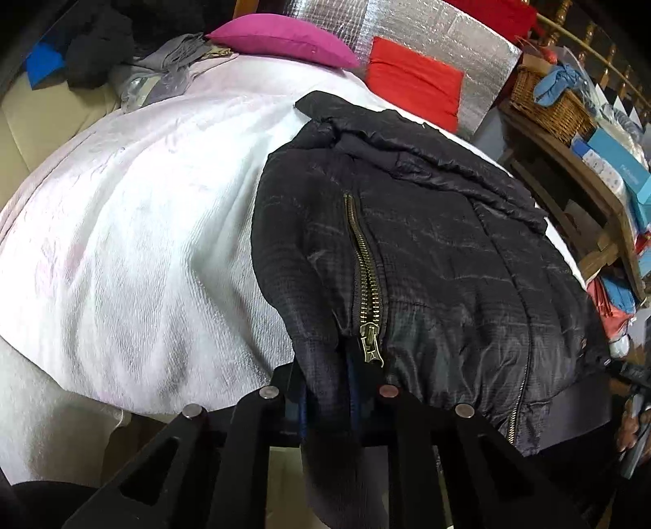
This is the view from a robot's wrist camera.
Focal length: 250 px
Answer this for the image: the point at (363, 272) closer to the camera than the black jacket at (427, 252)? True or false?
True
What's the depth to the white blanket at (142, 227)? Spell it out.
Six inches
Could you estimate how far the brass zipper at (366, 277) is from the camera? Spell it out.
Six inches
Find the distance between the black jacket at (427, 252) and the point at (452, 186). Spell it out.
Six inches
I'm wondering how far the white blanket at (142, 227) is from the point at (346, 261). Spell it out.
Six inches
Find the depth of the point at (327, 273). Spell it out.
Six inches
